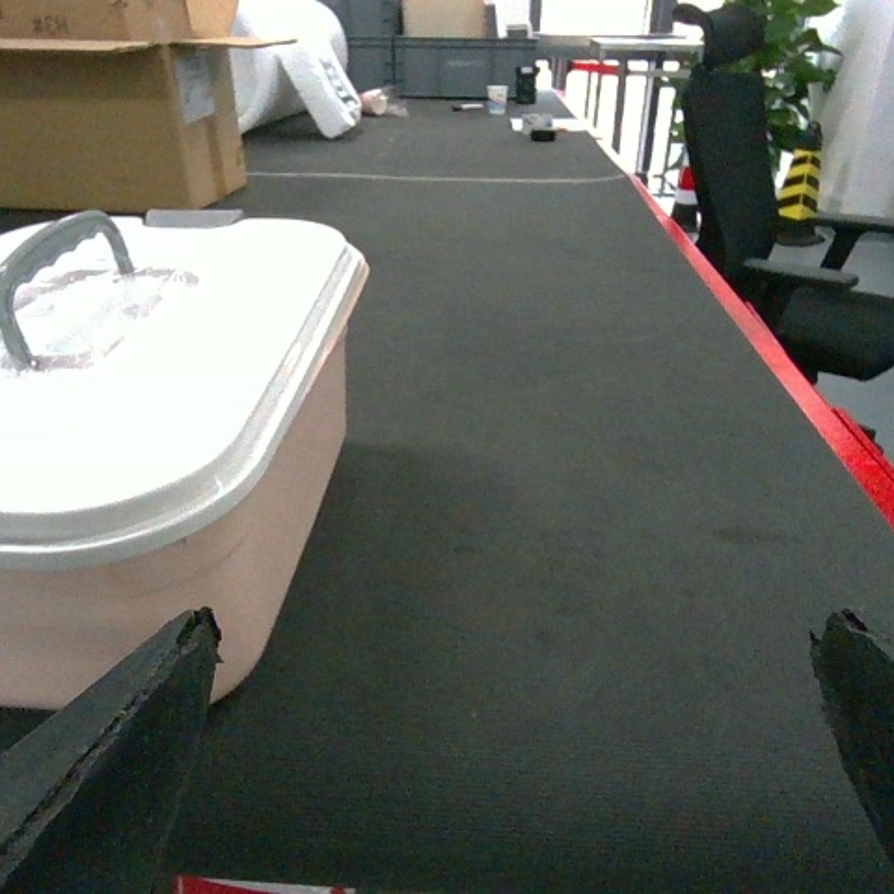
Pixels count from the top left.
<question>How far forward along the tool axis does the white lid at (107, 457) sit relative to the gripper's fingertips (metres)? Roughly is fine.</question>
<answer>0.15 m more.</answer>
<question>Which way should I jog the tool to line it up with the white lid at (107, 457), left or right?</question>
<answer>That's left.</answer>
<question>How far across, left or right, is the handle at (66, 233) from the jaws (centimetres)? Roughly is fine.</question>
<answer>Best guess: 20 cm left.</answer>
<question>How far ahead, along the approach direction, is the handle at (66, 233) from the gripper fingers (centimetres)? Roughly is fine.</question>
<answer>It's 29 cm.</answer>
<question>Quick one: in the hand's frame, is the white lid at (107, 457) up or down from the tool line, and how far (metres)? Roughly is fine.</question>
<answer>You'd move 0.06 m down.</answer>
